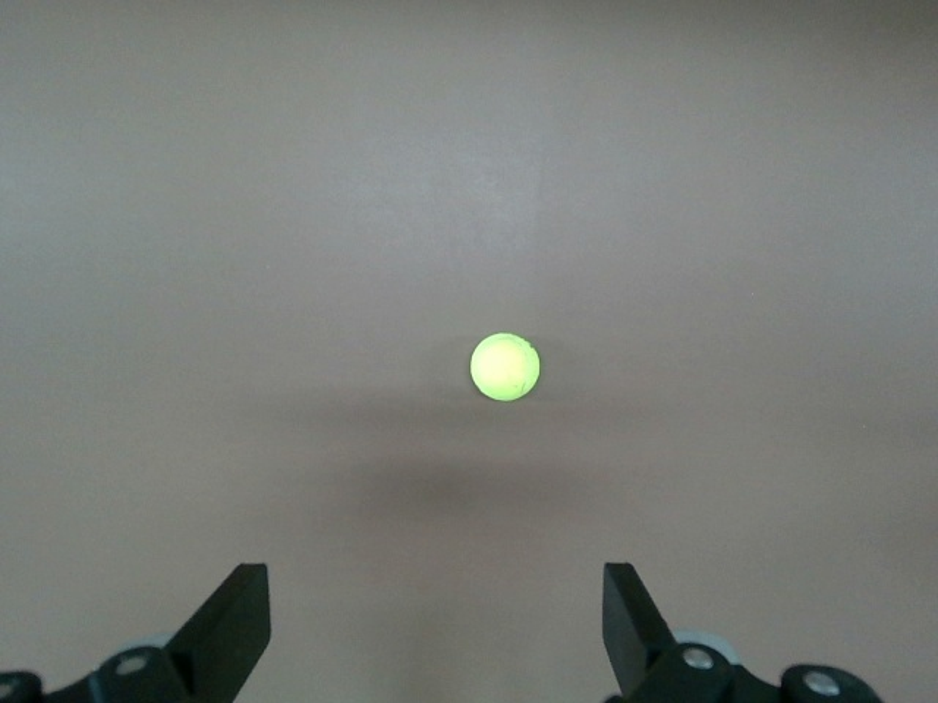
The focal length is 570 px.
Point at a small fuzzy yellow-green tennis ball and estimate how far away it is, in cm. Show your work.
Pixel: (506, 362)
Edge pixels: (471, 366), (538, 366)
Apparent size = 538 - 471 = 67 px
Real size ≈ 6.4 cm
Depth = focal length * real size / apparent size = 570 * 6.4 / 67 = 54.4 cm
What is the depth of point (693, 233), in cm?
55.7
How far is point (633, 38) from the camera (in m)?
0.532
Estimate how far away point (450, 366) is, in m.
0.576
